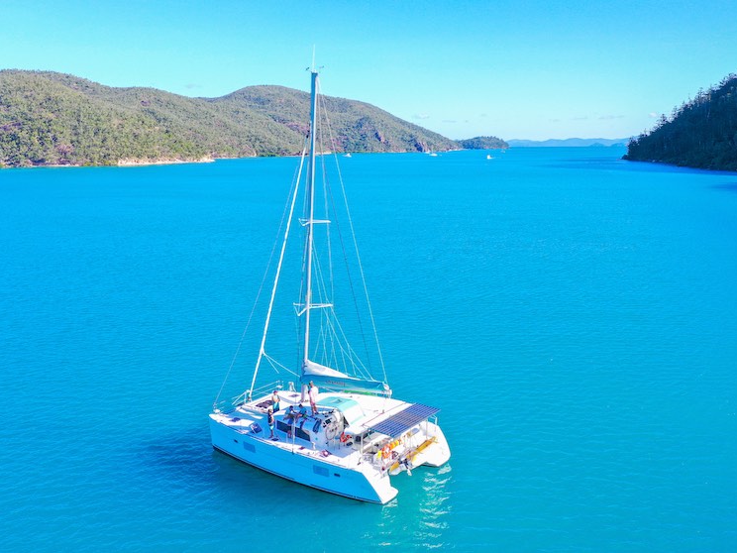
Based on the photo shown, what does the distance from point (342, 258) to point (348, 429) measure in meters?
49.0

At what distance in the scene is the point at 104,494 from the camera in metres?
27.1

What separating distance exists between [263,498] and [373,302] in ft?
94.5

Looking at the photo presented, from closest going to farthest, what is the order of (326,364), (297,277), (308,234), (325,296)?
1. (308,234)
2. (326,364)
3. (325,296)
4. (297,277)

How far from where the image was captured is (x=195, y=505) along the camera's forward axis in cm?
2586

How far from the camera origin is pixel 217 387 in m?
37.1

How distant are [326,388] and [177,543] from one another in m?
10.7

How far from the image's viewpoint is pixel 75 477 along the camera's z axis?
2844 cm

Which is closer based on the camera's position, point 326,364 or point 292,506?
point 292,506

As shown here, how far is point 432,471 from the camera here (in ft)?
90.4

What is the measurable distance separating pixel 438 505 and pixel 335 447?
4.71 meters

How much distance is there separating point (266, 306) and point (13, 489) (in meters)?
26.9

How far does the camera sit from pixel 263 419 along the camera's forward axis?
28.4 metres

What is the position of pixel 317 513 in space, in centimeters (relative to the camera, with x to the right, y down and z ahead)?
(-195, 913, 2490)

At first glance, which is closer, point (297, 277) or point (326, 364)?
point (326, 364)

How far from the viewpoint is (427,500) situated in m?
25.5

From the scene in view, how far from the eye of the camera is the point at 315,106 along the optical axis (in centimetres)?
2781

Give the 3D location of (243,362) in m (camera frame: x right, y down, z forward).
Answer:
(-7.87, 5.41, 41.12)

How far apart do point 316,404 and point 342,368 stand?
1211 centimetres

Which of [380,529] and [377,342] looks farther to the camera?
[377,342]

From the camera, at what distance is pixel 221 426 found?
93.6 feet

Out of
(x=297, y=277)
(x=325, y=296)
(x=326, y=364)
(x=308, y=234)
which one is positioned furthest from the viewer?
(x=297, y=277)

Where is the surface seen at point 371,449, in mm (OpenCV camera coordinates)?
(150, 7010, 26079)
